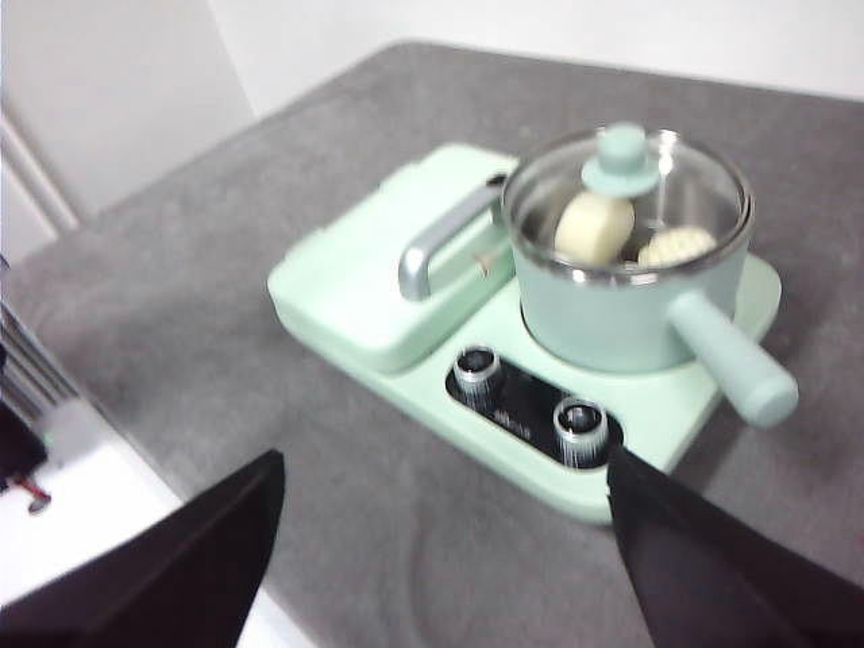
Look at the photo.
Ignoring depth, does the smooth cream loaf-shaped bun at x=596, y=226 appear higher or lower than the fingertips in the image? The smooth cream loaf-shaped bun at x=596, y=226 is higher in the image.
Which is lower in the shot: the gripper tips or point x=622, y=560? Point x=622, y=560 is lower in the shot.
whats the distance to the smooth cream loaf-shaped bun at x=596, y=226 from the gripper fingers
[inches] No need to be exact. About 13in from the smooth cream loaf-shaped bun at x=596, y=226.
